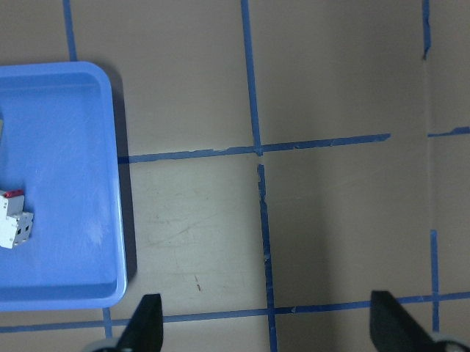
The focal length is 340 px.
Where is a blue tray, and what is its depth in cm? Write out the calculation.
Position in the image: (57, 143)
Edges: (63, 63), (63, 308)
Size in the image = 308 - 63 = 245 px
Physical size ≈ 33.4 cm
Distance = focal length * physical size / size in the image = 340 * 33.4 / 245 = 46.4 cm
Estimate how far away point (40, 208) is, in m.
0.481
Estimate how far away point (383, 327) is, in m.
0.132
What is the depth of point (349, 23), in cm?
45.2
